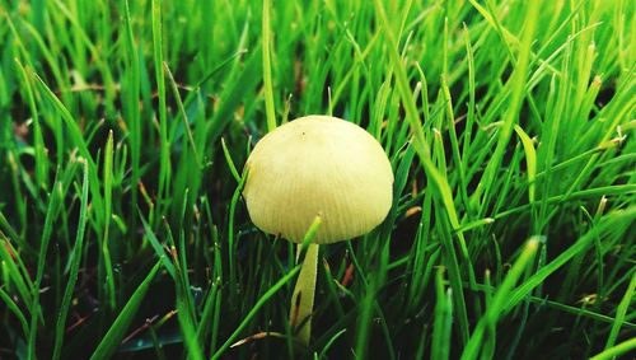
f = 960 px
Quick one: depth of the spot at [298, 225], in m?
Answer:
0.154
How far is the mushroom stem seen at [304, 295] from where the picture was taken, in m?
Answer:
0.170
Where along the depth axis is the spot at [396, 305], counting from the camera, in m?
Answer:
0.175
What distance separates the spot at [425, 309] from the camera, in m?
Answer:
0.179
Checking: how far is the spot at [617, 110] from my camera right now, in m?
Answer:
0.181
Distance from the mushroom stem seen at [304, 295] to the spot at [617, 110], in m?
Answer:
0.069
